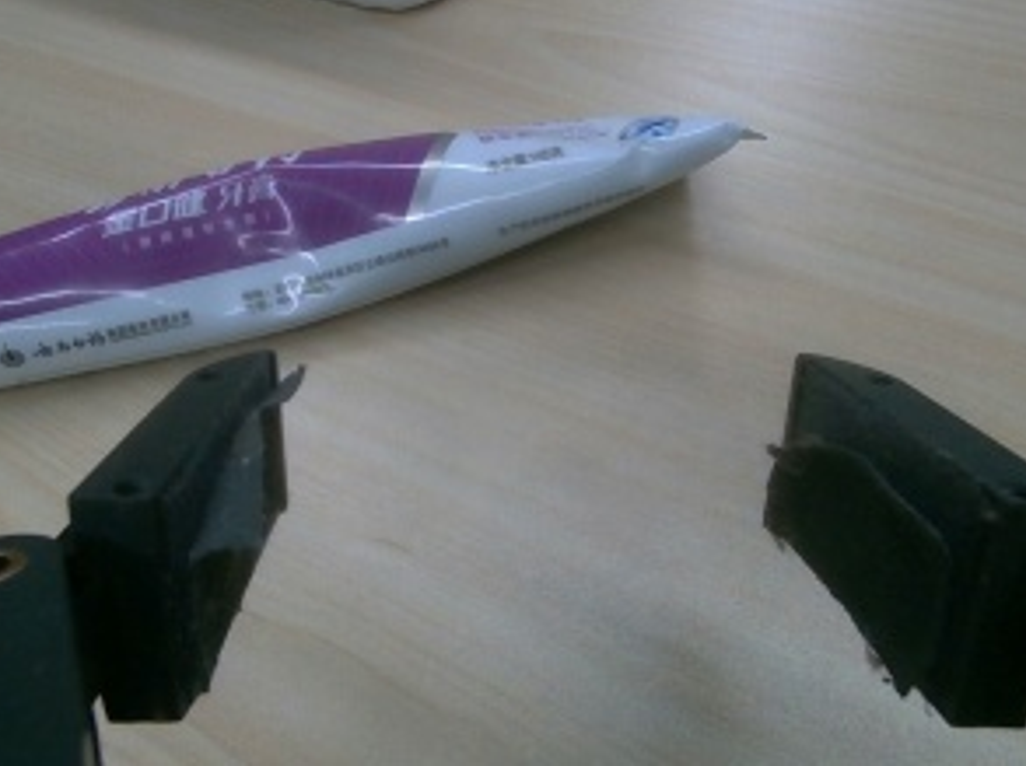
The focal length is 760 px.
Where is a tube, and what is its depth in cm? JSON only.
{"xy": [246, 250], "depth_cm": 16.0}
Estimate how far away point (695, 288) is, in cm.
17.4
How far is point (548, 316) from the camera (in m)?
0.173
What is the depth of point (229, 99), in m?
0.228
